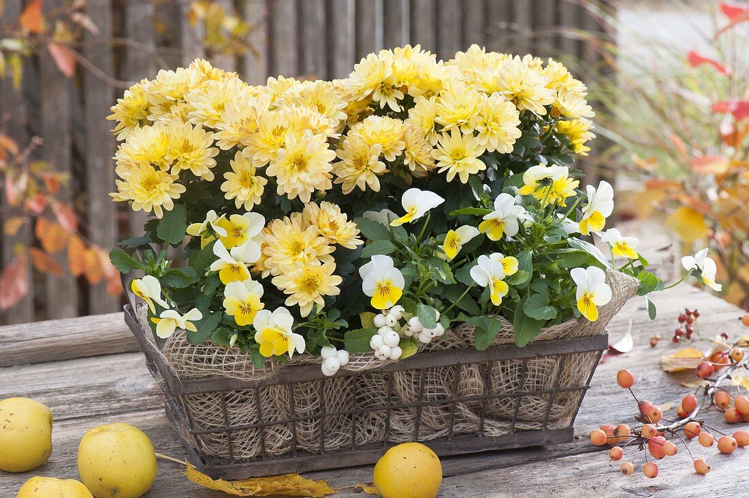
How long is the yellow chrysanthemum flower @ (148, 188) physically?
Approximately 5.0 centimeters.
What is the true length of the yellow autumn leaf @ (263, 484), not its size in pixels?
My estimate is 11.5 centimeters.
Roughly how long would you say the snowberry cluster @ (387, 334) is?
I'd put the snowberry cluster @ (387, 334) at 4.2 centimeters.
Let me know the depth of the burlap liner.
The burlap liner sits about 93.5 centimeters away.
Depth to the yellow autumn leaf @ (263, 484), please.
About 89.5 centimeters.
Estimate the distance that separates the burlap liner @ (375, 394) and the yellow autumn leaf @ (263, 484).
Roughly 11.8 centimeters.
